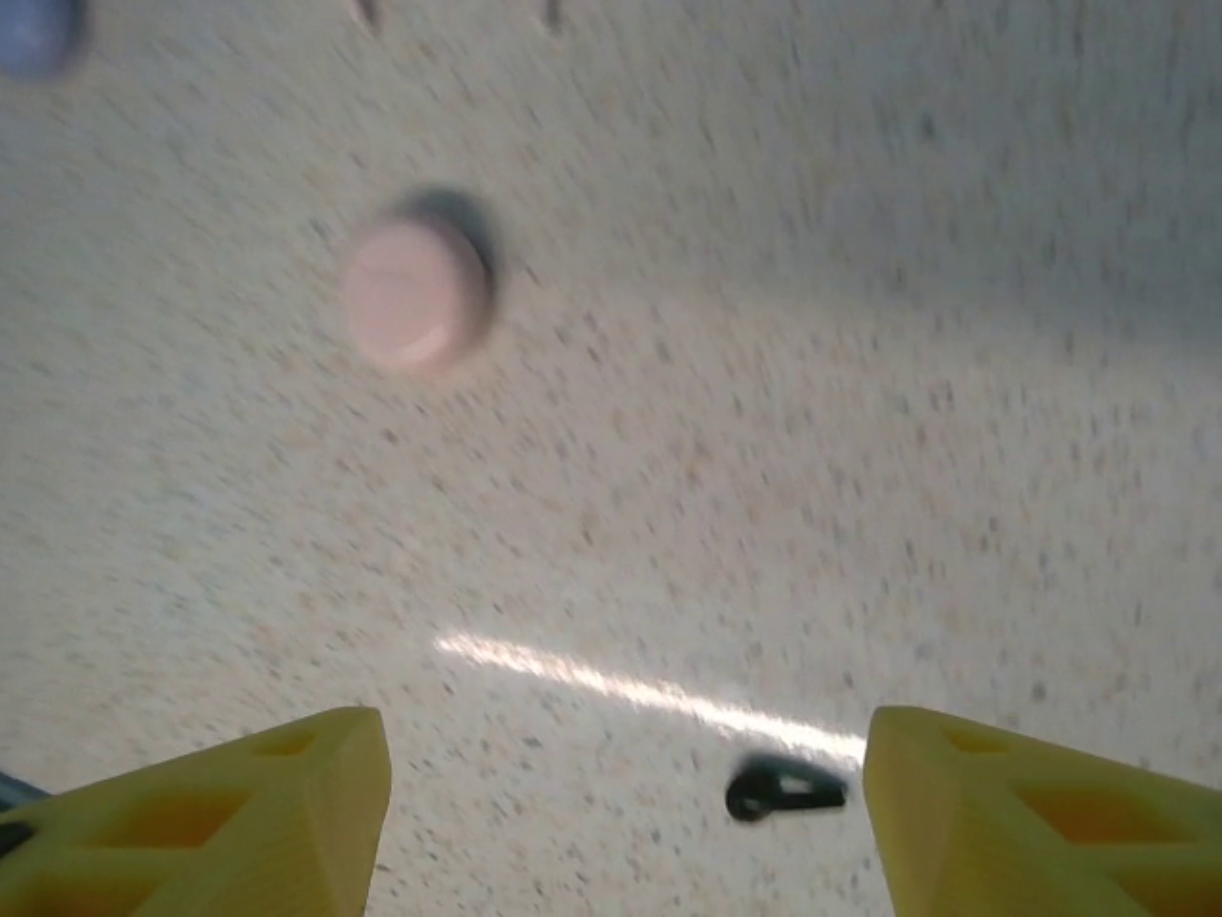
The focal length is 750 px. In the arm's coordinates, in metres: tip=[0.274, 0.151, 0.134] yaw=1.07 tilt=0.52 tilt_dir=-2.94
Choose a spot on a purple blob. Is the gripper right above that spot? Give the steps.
Purple blob: at (41, 29)
Spot straight below the gripper: (775, 559)
Error right in the image ≈ -0.258 m
Error up in the image ≈ 0.180 m
Image right, in the arm's axes = (cos(yaw), sin(yaw)) = (cos(1.07), sin(1.07)) = (0.480, 0.877)
Image up, in the arm's axes = (-sin(yaw), cos(yaw)) = (-0.877, 0.480)
Move = error right · image right + error up · image up = -0.258 · (0.480, 0.877) + 0.180 · (-0.877, 0.480) = (-0.282, -0.140) m
Target = tip + move = (0.274, 0.151) + (-0.282, -0.140) = (-0.008, 0.011) m
Distance to move = √((-0.282)² + (-0.140)²) = 0.315 m
Lined up (within 0.02 m)? 0.315 ≥ 0.02, so no
